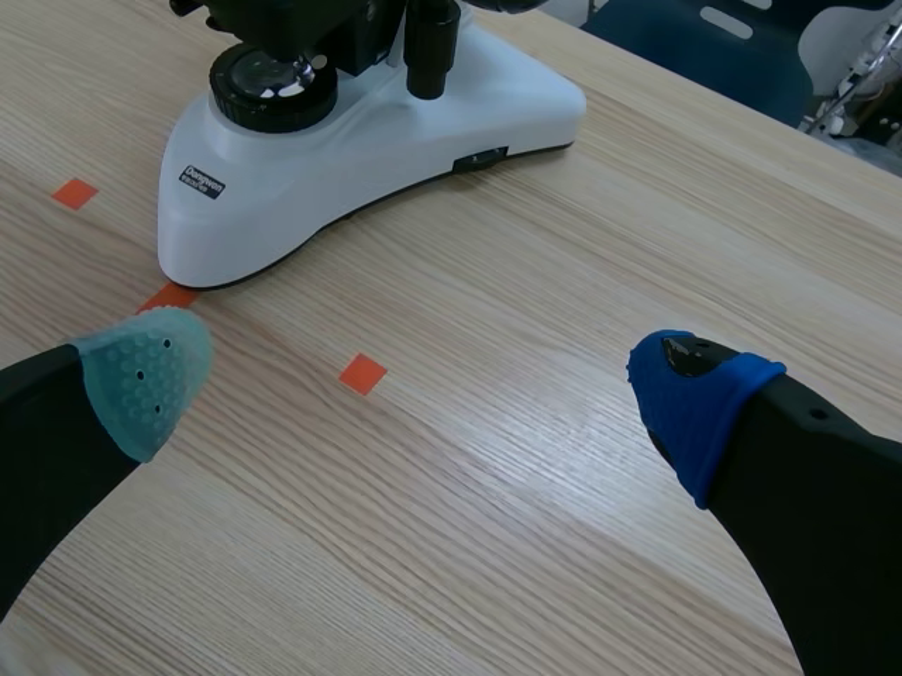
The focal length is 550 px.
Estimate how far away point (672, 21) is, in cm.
105.6
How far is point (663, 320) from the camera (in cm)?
34.7
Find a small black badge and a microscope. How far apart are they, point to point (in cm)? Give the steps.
Small black badge: at (192, 176), depth ≈ 28.2 cm
Microscope: at (343, 104), depth ≈ 29.8 cm
Gap across the image ≈ 8.6 cm
Depth gap = 29.8 − 28.2 = 1.6 cm
Total distance = √(gap across the image² + depth gap²) = √(8.6² + 1.6²) = 8.7 cm
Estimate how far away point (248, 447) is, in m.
0.275
